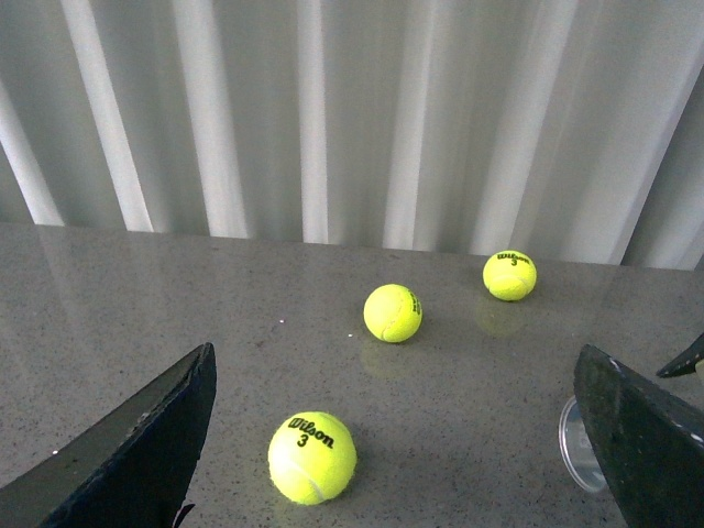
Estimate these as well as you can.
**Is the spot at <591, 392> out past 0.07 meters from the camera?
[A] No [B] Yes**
B

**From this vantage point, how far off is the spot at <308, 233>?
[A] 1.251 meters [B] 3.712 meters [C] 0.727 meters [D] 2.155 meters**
C

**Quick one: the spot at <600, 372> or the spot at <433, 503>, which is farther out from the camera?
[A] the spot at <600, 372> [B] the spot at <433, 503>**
B

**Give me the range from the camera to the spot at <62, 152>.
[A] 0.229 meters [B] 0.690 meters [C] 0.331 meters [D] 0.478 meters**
B

